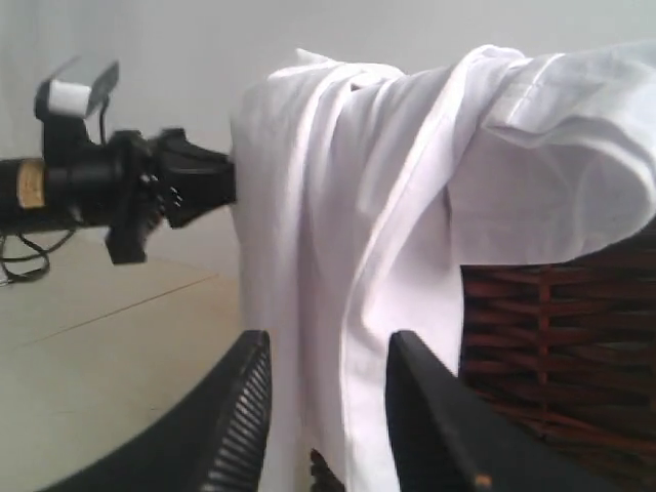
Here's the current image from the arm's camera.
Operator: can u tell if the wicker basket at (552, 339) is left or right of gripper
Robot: right
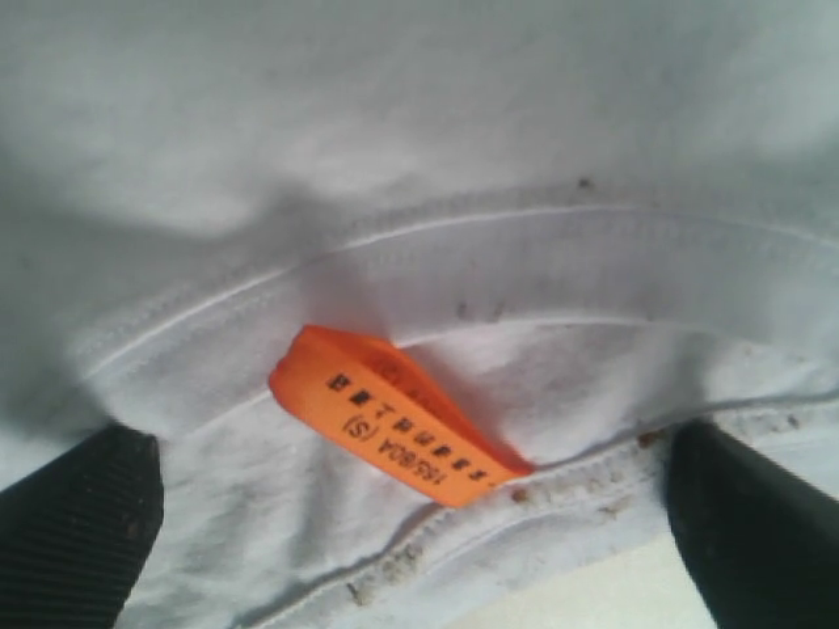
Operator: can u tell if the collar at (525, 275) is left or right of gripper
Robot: right
